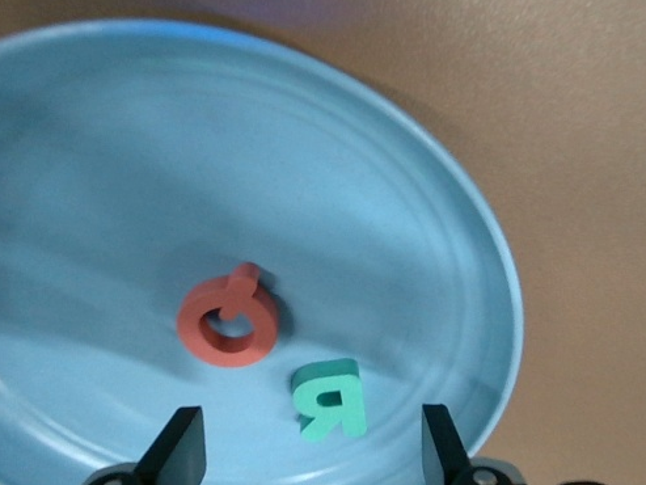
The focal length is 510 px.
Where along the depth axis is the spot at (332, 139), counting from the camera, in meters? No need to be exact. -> 0.14
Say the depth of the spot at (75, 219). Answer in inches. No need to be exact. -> 6
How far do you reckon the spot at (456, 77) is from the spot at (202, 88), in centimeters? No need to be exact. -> 7
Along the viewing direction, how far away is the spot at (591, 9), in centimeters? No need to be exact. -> 12
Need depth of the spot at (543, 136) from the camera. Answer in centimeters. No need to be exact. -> 14
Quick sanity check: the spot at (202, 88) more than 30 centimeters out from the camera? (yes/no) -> no
